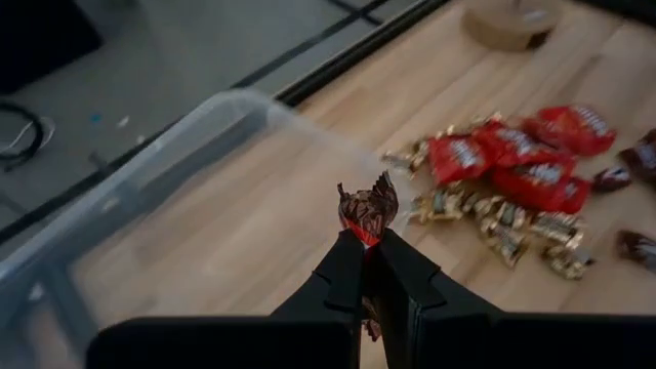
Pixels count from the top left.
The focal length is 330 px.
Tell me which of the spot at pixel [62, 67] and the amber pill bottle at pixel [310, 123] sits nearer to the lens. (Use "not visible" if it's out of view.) not visible
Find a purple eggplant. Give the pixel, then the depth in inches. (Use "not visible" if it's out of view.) not visible
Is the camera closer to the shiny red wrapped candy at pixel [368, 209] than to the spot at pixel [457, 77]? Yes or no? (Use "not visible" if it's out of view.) Yes
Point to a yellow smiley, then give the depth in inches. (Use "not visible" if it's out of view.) not visible
